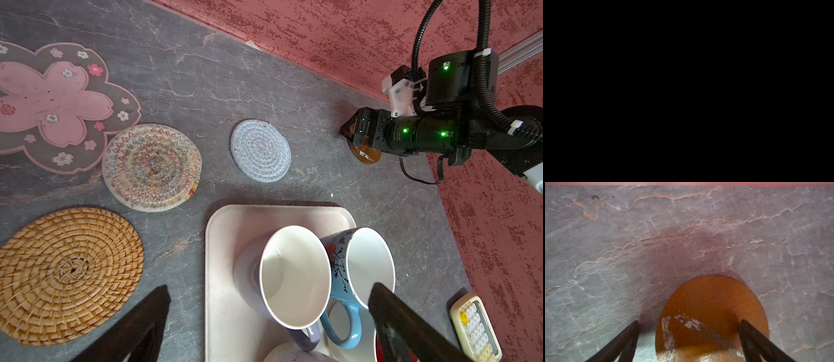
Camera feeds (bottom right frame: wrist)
Q: Would you say the brown disc at (x=710, y=300) is less than 20 mm from the gripper's fingertips? Yes or no?
A: No.
